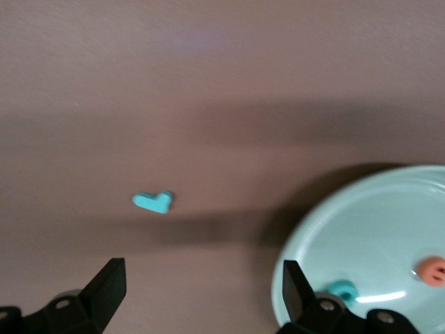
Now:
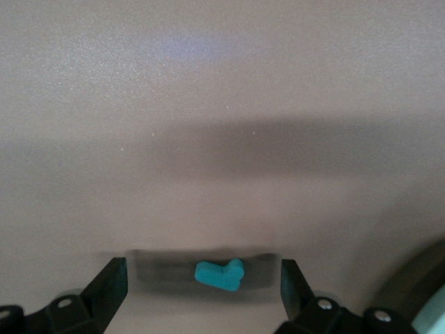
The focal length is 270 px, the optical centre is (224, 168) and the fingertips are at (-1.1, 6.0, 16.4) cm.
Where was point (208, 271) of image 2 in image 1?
[144, 198]
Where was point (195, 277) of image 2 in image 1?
[134, 202]
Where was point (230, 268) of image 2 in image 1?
[160, 196]
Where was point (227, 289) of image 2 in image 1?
[158, 211]
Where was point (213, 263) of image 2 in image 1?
[148, 193]
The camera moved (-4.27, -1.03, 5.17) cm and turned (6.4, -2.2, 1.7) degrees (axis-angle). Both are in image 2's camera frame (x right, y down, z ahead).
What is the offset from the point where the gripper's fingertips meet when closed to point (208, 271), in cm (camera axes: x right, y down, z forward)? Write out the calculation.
In image 1: (144, 198)
Lens distortion: small
With the camera's turn undone = (144, 198) rotated by (-6.4, 2.2, -1.7) degrees = (155, 231)
Disparity in x = 155 − 208 = -53 px
Pixels from centre = 155 − 224 = -69 px
Depth = (focal length × move right − pixels from centre × move ahead) / disparity = (270 × (-4.27) − (-69) × 5.17) / (-53) = (-1152.9 − (-356.73)) / (-53) = -796.17 / (-53) = 15.0 cm
Right of the camera = (x − centre x) × depth / focal length = (208 − 224) × 15.0 / 270 = -0.9 cm
Down from the camera = (y − centre y) × depth / focal length = (271 − 168) × 15.0 / 270 = 5.7 cm
Offset = (right, down, depth) − fingertips = (-0.9, 5.7, 15.0) − (-1.1, 6.0, 16.4) = (0.2, -0.3, -1.4) cm
Is that point where the fingertips would close? yes
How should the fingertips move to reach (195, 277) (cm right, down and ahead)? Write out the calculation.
In image 1: (134, 202)
Lens distortion: small
With the camera's turn undone = (134, 202) rotated by (-6.4, 2.2, -1.7) degrees = (145, 235)
Disparity in x = 145 − 195 = -50 px
Pixels from centre = 145 − 224 = -79 px
Depth = (focal length × move right − pixels from centre × move ahead) / disparity = (270 × (-4.27) − (-79) × 5.17) / (-50) = (-1152.9 − (-408.43)) / (-50) = -744.47 / (-50) = 14.9 cm
Right of the camera = (x − centre x) × depth / focal length = (195 − 224) × 14.9 / 270 = -1.6 cm
Down from the camera = (y − centre y) × depth / focal length = (277 − 168) × 14.9 / 270 = 6.0 cm
Offset = (right, down, depth) − fingertips = (-1.6, 6.0, 14.9) − (-1.1, 6.0, 16.4) = (-0.5, 0.0, -1.5) cm
Is that point where the fingertips would close? yes
